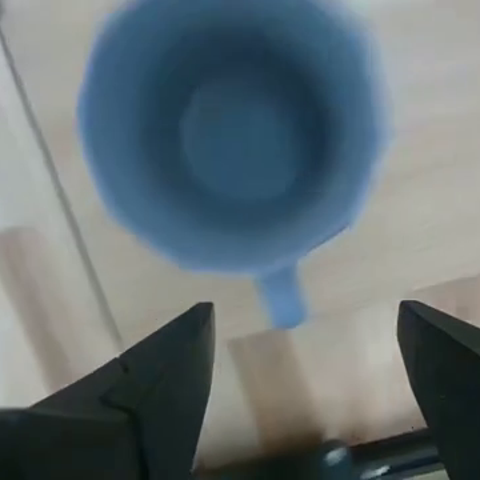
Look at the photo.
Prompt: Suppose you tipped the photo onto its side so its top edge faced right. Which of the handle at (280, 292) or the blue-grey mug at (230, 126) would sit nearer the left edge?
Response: the handle

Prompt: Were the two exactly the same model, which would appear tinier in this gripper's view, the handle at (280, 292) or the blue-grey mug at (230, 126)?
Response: the blue-grey mug

